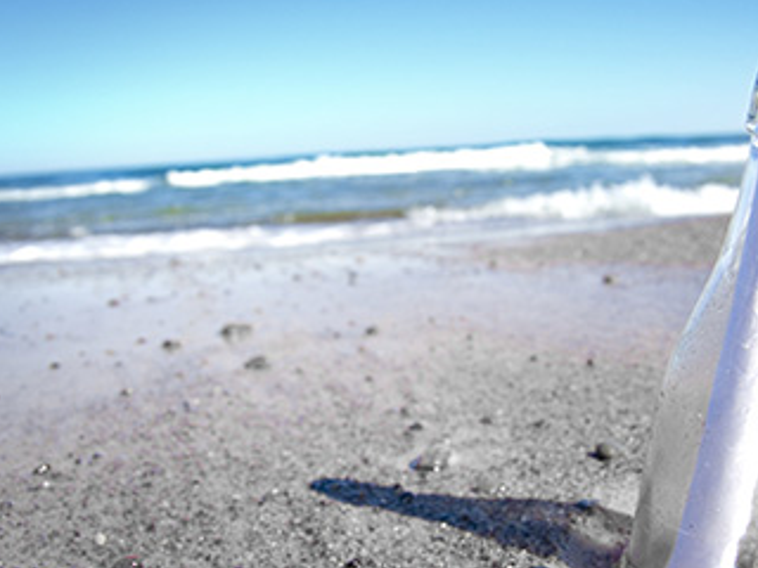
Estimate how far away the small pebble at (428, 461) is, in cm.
60.6
